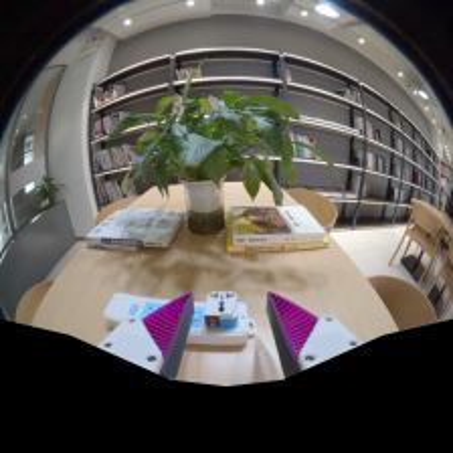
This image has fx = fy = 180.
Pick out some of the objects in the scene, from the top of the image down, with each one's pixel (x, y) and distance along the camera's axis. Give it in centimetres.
book: [358, 124]; 142.1 cm
book: [356, 156]; 166.8 cm
glass vase: [205, 201]; 39.7 cm
wooden chair: [122, 203]; 76.3 cm
wooden chair: [322, 209]; 72.6 cm
book: [251, 225]; 38.0 cm
book: [142, 227]; 40.3 cm
book: [324, 243]; 35.7 cm
white power strip: [124, 306]; 19.6 cm

